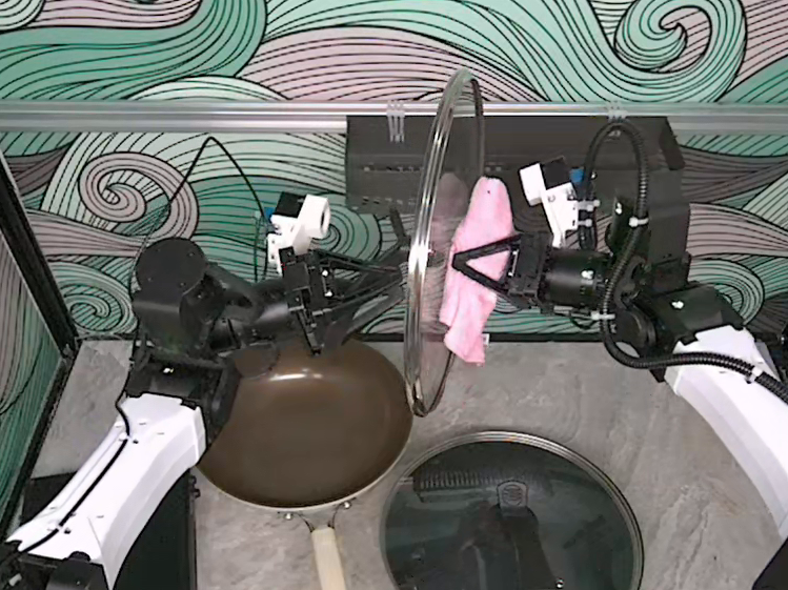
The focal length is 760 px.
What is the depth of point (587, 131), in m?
0.967
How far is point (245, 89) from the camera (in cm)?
95.3
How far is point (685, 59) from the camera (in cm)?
93.6
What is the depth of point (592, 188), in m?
0.749
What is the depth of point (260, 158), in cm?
104.6
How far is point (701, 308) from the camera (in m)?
0.648
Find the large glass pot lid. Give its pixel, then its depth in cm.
(499, 543), 88.3 cm
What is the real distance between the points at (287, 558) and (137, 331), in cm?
51.7
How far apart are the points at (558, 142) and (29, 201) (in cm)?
73.3
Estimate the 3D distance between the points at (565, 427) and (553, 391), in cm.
7.3
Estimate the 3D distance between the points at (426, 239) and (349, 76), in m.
0.518
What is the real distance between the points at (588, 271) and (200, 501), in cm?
60.2
